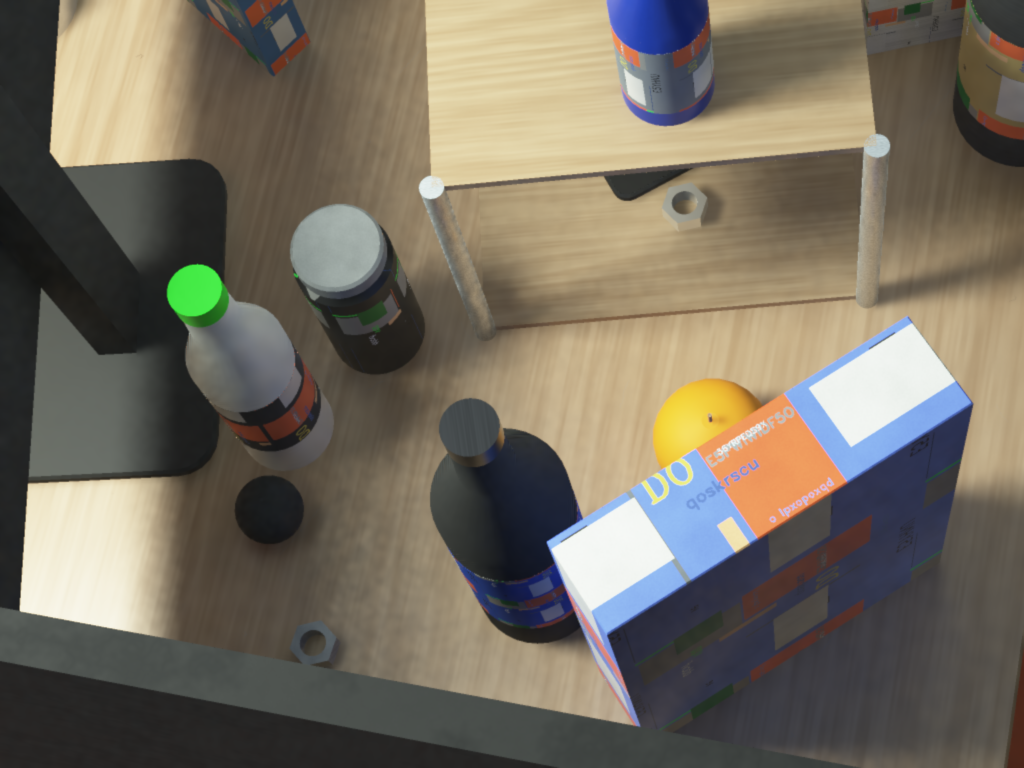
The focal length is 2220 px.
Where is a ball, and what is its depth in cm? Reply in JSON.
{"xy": [269, 509], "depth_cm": 135.6}
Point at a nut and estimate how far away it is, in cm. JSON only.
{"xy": [305, 635], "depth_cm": 135.9}
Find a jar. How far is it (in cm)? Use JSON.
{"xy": [357, 288], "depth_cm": 129.3}
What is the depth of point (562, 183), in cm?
144.3
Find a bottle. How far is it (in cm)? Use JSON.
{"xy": [505, 520], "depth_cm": 115.0}
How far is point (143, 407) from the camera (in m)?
1.42
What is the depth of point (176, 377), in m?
1.43
